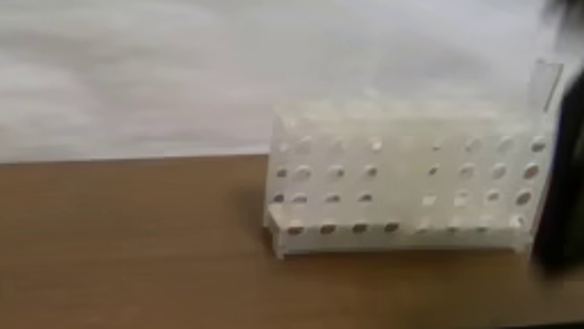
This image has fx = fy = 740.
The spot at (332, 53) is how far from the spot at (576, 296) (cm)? 27.2
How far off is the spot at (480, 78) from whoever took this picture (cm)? 70.2
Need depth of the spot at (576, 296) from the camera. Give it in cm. 50.3
